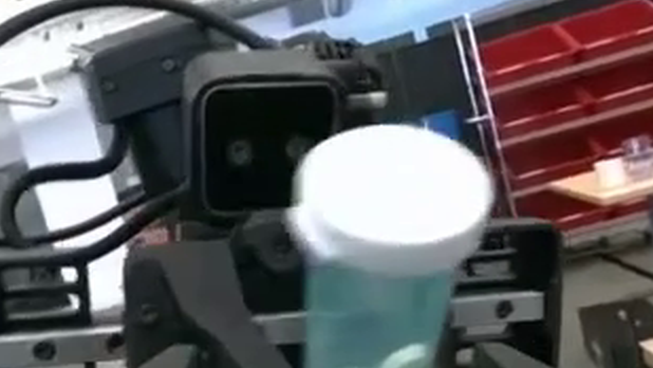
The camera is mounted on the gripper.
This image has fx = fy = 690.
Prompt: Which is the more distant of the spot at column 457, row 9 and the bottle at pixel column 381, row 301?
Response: The spot at column 457, row 9 is the farther one.

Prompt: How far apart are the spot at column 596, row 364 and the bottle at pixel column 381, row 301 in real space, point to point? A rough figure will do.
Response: roughly 3.0 meters

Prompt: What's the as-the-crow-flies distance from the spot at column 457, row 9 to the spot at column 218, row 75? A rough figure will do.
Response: They're about 4.6 meters apart.

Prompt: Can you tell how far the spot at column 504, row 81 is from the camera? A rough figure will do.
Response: Looks like 4.2 meters.

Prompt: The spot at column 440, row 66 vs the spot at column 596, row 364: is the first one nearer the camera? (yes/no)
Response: No

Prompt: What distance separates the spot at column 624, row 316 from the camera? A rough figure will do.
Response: 2.8 meters from the camera.

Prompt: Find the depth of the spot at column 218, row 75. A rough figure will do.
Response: I'd say 0.2 meters.

